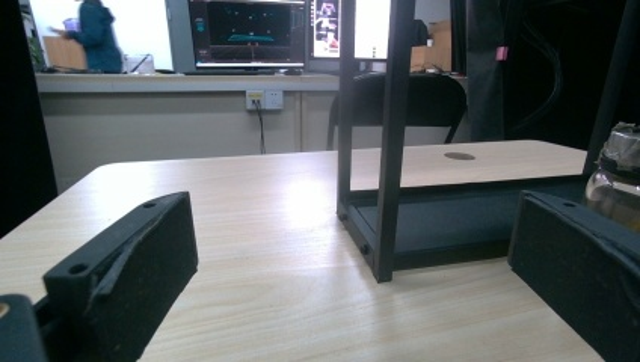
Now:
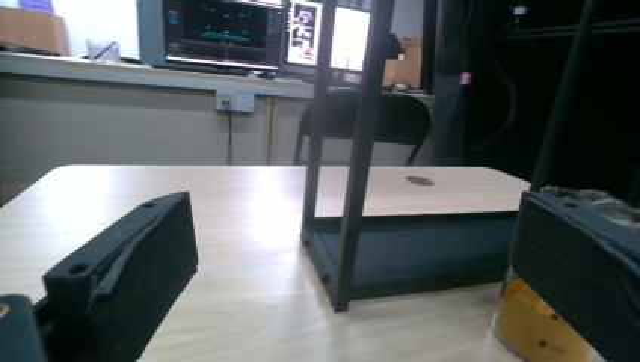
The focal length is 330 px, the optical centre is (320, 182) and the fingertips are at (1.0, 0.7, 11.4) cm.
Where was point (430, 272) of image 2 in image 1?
[481, 238]
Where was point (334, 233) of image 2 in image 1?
[371, 205]
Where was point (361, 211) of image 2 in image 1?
[398, 184]
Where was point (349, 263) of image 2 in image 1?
[389, 234]
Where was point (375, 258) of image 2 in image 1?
[417, 227]
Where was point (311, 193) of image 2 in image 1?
[345, 171]
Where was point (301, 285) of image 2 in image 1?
[340, 258]
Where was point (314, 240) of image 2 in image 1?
[351, 213]
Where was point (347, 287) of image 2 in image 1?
[390, 257]
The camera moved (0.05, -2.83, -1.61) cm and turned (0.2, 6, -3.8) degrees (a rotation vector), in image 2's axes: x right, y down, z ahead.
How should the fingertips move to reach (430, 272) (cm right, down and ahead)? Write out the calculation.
In image 1: (481, 238)
Lens distortion: small
With the camera's turn undone = (481, 238) rotated by (-0.2, -6, 3.8) degrees = (436, 246)
Shift in y = 246 − 272 = -26 px
Pixels from centre = 246 − 182 = 64 px
Depth = (focal length × move down − pixels from centre × move ahead) / shift = (330 × (-2.83) − 64 × (-1.61)) / (-26) = (-933.9 − (-103.04)) / (-26) = -830.86 / (-26) = 32.0 cm
Right of the camera ≈ 10.8 cm
Down from the camera ≈ 8.8 cm
From the fingertips = (right, down, depth) − fingertips = (10.8, 8.8, 32.0) − (1.0, 0.7, 11.4) = (9.8, 8.1, 20.6) cm
Would the fingertips close on that exact spot? no
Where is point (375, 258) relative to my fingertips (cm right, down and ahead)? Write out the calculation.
In image 1: (417, 227)
Lens distortion: small
With the camera's turn undone = (417, 227) rotated by (-0.2, -6, 3.8) degrees = (377, 232)
Shift in y = 232 − 258 = -26 px
Pixels from centre = 232 − 182 = 50 px
Depth = (focal length × move down − pixels from centre × move ahead) / shift = (330 × (-2.83) − 50 × (-1.61)) / (-26) = (-933.9 − (-80.5)) / (-26) = -853.4 / (-26) = 32.8 cm
Right of the camera = (x − centre x) × depth / focal length = (375 − 320) × 32.8 / 330 = 5.5 cm
Down from the camera = (y − centre y) × depth / focal length = (258 − 182) × 32.8 / 330 = 7.6 cm
From the fingertips = (right, down, depth) − fingertips = (5.5, 7.6, 32.8) − (1.0, 0.7, 11.4) = (4.5, 6.9, 21.4) cm
Would the fingertips close on that exact spot? no
